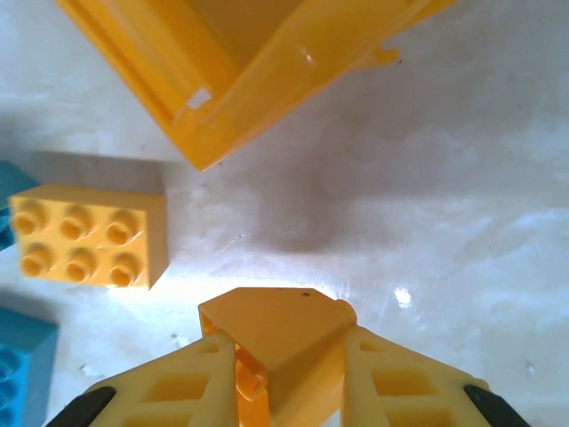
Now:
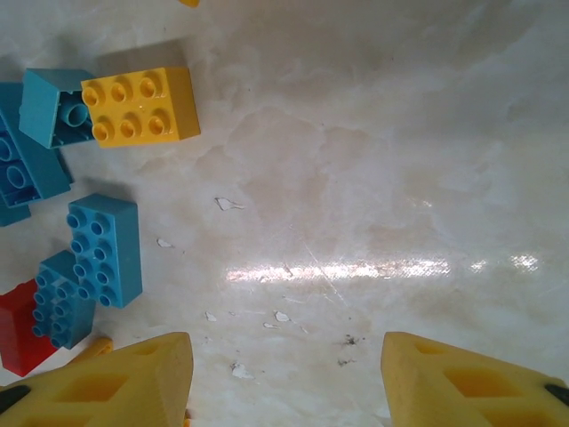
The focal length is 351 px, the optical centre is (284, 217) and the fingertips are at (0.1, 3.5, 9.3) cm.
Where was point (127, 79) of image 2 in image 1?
[90, 213]
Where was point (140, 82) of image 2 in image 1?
[110, 224]
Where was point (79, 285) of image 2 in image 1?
out of view
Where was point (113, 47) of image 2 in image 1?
[62, 146]
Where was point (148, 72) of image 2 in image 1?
[122, 211]
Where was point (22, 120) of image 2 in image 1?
out of view
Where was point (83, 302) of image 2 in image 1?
out of view
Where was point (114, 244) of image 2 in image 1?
[21, 385]
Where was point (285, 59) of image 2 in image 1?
[291, 215]
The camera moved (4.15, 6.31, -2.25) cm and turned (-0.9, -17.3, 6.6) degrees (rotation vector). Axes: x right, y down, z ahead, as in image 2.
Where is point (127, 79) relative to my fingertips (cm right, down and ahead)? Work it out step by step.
Same point in image 1: (90, 213)
Lens distortion: small
Without the rotation = (90, 213) rotated by (0.9, 17.3, -6.6) degrees = (212, 222)
Parallax in y = 222 - 79 = 143 px
Pixels from centre = 222 - 217 = 5 px
Depth = (focal length × move down - pixels from centre × move ahead) / parallax = (351 × 6.31 - 5 × (-2.25)) / 143 = (2214.81 - (-11.25)) / 143 = 2226.06 / 143 = 15.6 cm
Right of the camera = (x - centre x) × depth / focal length = (127 - 284) × 15.6 / 351 = -7.0 cm
Down from the camera = (y - centre y) × depth / focal length = (79 - 217) × 15.6 / 351 = -6.1 cm
From the fingertips = (right, down, depth) - fingertips = (-7.0, -6.1, 15.6) - (0.1, 3.5, 9.3) = (-7.1, -9.6, 6.3) cm
Is that point where the fingertips would close? no
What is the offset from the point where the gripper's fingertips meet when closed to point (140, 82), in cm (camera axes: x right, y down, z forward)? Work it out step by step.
Same point in image 1: (110, 224)
Lens distortion: small
Without the rotation = (110, 224) rotated by (0.9, 17.3, -6.6) degrees = (229, 230)
Parallax in y = 230 - 82 = 148 px
Pixels from centre = 230 - 217 = 13 px
Depth = (focal length × move down - pixels from centre × move ahead) / parallax = (351 × 6.31 - 13 × (-2.25)) / 148 = (2214.81 - (-29.25)) / 148 = 2244.06 / 148 = 15.2 cm
Right of the camera = (x - centre x) × depth / focal length = (140 - 284) × 15.2 / 351 = -6.2 cm
Down from the camera = (y - centre y) × depth / focal length = (82 - 217) × 15.2 / 351 = -5.8 cm
From the fingertips = (right, down, depth) - fingertips = (-6.2, -5.8, 15.2) - (0.1, 3.5, 9.3) = (-6.3, -9.3, 5.9) cm
Is that point where the fingertips would close? no
